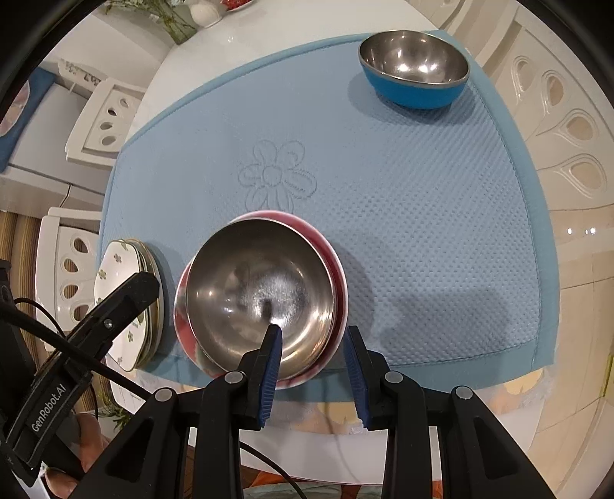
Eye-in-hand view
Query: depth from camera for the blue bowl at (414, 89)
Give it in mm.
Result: I'd say 149 millimeters.
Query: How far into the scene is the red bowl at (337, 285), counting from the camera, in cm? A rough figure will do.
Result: 15 centimeters from the camera.
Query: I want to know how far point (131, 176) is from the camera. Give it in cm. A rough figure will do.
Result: It's about 34 centimeters away.
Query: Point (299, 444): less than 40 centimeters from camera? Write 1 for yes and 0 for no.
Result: 1
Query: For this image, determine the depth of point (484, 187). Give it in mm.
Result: Close to 171 millimeters.
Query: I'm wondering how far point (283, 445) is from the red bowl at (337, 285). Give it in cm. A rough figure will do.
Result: ~22 centimeters
